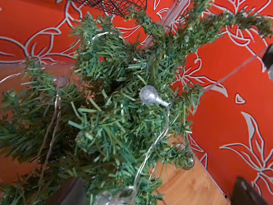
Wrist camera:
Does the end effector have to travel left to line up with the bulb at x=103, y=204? yep
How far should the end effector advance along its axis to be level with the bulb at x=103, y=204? approximately 3.6cm
